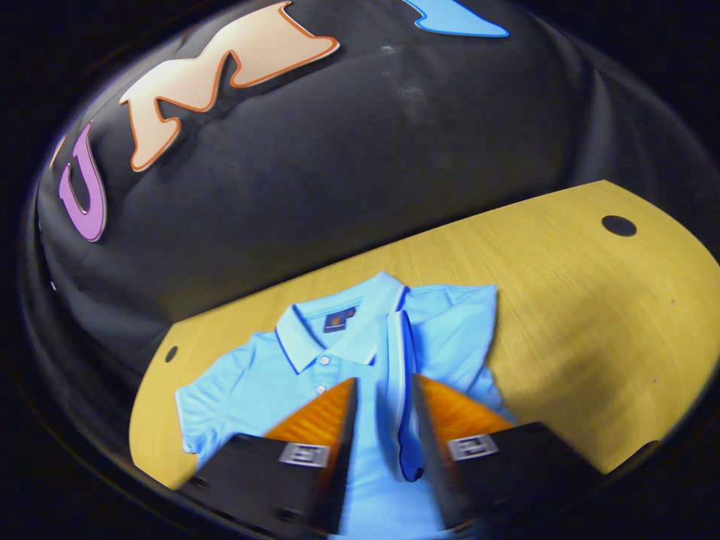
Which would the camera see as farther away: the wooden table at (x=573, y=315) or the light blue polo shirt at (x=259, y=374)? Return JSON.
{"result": "light blue polo shirt"}
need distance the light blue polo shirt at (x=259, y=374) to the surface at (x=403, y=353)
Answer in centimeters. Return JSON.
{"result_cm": 18.5}
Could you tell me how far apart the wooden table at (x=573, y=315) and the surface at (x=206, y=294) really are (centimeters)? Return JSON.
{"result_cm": 57.0}
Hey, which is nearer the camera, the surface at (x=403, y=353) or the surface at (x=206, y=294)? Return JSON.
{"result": "surface at (x=403, y=353)"}
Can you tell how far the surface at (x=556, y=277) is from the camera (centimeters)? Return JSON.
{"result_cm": 18.4}
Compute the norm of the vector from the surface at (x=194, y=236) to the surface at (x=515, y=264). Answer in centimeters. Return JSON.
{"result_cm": 46.0}
